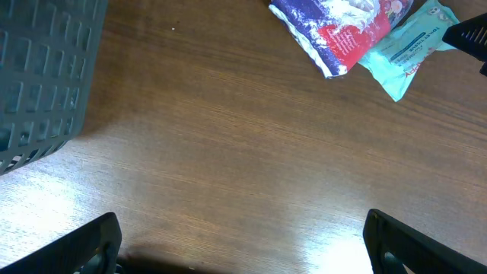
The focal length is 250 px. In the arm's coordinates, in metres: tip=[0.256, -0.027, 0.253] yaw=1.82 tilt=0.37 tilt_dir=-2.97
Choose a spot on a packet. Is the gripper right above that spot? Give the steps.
Packet: pixel (393, 60)
Going straight down, the gripper lands at: (238, 145)
Error right in the image ≈ 0.200 m
Error up in the image ≈ 0.118 m
Image right, in the arm's axes = (cos(yaw), sin(yaw)) = (cos(1.82), sin(1.82)) = (-0.247, 0.969)
Image up, in the arm's axes = (-sin(yaw), cos(yaw)) = (-0.969, -0.247)
Move = error right × image right + error up × image up = 0.200 × (-0.247, 0.969) + 0.118 × (-0.969, -0.247) = (-0.164, 0.165) m
Goal = tip + move = (0.256, -0.027) + (-0.164, 0.165) = (0.092, 0.138) m
Distance to move = √((-0.164)² + 0.165²) = 0.233 m
Lined up (within 0.02 m)? 0.233 ≥ 0.02, so no
